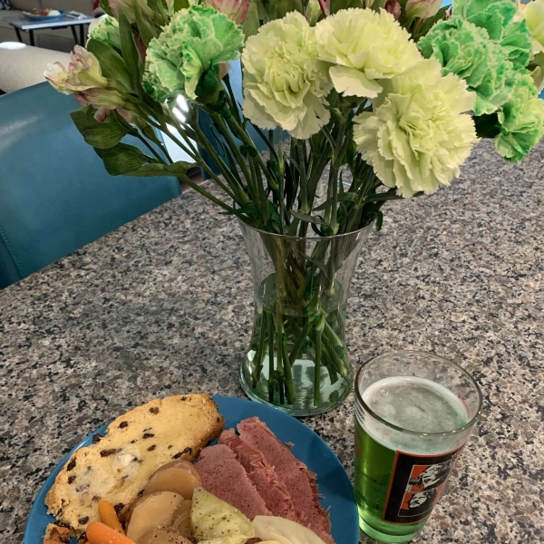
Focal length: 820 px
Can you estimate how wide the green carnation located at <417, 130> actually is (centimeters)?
7.1
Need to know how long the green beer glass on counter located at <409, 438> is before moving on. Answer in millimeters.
150
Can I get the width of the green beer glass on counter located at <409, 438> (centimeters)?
8.4
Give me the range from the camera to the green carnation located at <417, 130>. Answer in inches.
19.8
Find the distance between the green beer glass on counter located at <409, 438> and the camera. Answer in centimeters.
60.6
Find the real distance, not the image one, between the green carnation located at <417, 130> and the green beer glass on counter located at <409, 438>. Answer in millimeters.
233
